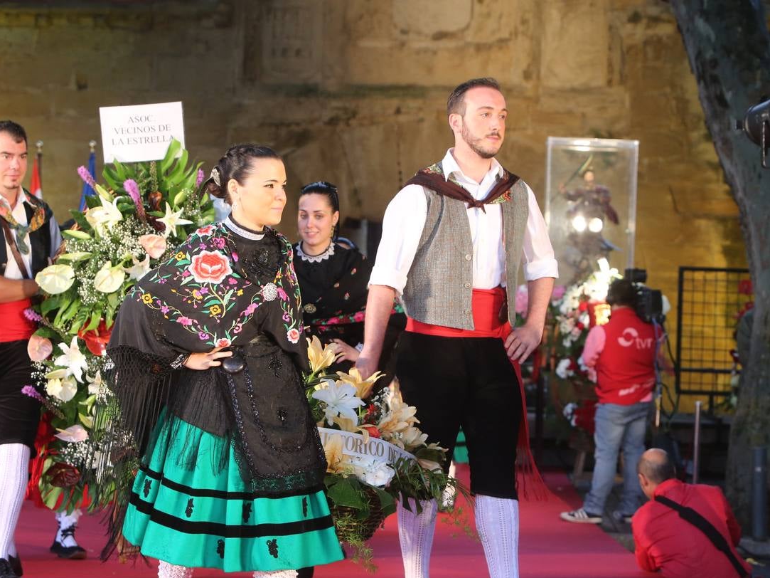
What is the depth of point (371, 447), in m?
4.207
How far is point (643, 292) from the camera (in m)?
8.289
